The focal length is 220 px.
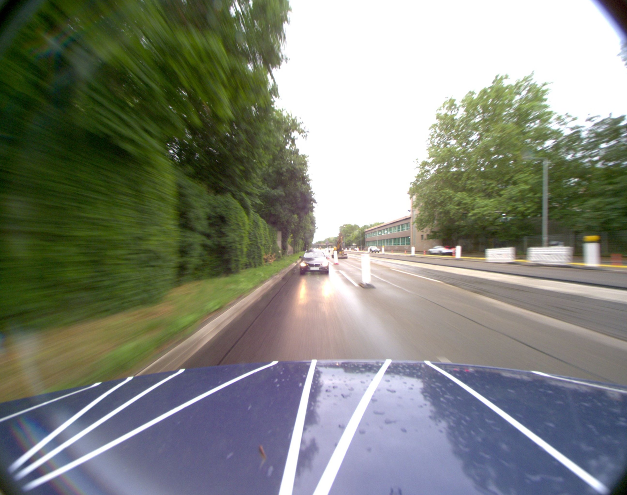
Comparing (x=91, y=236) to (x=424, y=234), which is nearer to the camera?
(x=91, y=236)

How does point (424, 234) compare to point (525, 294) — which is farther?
point (424, 234)

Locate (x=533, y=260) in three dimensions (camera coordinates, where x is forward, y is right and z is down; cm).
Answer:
(1343, 1338, 63)

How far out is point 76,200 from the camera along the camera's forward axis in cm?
390

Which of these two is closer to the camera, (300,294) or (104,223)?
(104,223)

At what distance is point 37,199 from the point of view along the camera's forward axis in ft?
11.9

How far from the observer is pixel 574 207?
22621mm

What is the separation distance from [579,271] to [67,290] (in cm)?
1853

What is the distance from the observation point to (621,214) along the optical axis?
18.9 meters

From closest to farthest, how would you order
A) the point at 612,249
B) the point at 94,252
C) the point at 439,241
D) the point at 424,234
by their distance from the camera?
the point at 94,252, the point at 612,249, the point at 439,241, the point at 424,234

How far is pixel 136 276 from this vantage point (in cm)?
504

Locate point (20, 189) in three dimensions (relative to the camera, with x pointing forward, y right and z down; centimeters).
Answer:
(344, -460, -95)

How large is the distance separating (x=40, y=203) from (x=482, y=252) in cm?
4445

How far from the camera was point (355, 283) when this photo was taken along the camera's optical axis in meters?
10.2

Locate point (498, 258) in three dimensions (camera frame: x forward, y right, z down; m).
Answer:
(15.79, 13.21, 0.64)

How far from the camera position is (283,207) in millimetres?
27241

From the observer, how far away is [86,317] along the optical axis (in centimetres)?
418

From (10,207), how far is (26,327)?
1939mm

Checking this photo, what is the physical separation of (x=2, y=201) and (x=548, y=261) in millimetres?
20375

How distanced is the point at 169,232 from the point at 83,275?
2.43 meters

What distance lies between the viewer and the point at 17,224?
3.40 metres

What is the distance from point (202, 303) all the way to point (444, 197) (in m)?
37.0

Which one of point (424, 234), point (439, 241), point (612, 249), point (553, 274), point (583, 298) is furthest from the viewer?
point (424, 234)
